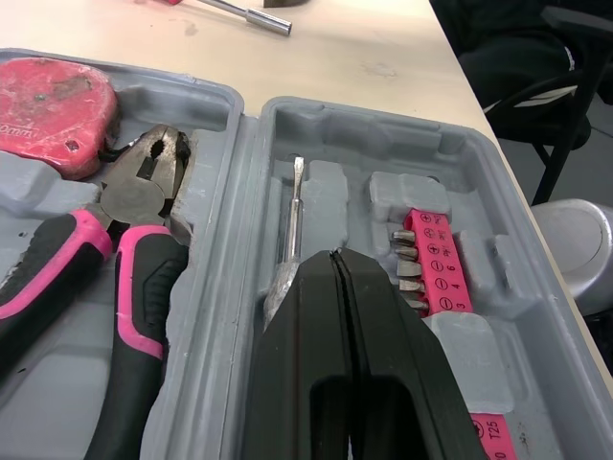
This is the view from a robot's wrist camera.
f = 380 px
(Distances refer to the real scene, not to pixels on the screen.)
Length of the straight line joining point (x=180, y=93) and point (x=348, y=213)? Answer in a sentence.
I'd say 101 mm.
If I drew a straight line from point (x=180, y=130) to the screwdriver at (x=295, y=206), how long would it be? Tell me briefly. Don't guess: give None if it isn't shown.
About 76 mm, straight-line.
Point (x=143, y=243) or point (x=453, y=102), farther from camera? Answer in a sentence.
The more distant is point (x=453, y=102).
